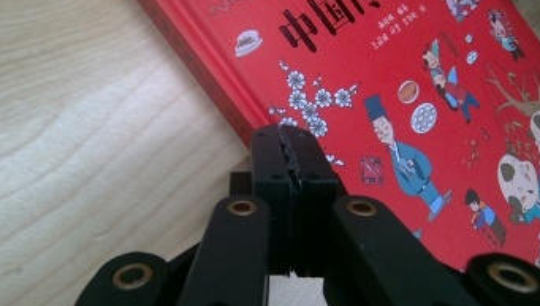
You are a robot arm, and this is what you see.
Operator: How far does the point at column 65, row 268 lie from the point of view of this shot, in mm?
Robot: 86 millimeters
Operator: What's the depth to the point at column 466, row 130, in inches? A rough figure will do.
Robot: 6 inches
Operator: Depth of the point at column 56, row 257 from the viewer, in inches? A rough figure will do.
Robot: 3 inches
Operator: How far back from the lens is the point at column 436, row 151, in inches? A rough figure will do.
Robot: 5 inches
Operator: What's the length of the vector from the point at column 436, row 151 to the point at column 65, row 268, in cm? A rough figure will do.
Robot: 13 centimeters
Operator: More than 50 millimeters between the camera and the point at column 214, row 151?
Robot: yes
